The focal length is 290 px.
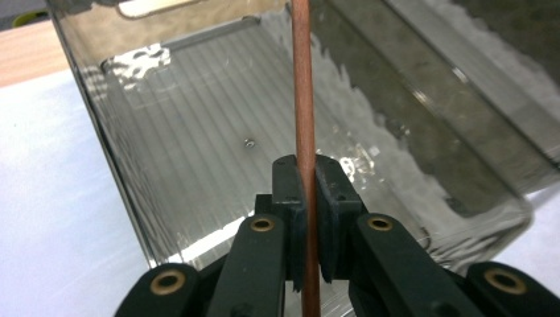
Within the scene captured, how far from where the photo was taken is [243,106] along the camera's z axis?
231mm

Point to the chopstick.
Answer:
[303,99]

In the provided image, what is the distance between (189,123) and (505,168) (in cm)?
20.8

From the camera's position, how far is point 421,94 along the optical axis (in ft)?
0.63

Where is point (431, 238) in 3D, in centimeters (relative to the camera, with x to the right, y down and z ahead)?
(10.5, 5.5, 19.8)

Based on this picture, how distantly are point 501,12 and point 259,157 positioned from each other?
0.26m

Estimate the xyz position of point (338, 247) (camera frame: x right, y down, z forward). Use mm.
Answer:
(16, 24, 78)

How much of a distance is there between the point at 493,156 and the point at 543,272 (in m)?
0.10

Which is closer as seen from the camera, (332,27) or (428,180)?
(332,27)

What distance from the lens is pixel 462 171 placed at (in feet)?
0.62

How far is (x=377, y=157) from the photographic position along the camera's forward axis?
0.22 m

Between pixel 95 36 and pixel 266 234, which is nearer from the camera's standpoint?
pixel 266 234

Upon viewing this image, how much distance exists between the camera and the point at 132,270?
0.555 feet

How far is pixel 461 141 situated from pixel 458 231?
0.219ft

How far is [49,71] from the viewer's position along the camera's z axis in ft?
0.74

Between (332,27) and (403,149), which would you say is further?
(403,149)

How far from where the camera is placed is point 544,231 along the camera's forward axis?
209 millimetres

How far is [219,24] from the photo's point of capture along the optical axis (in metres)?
0.27
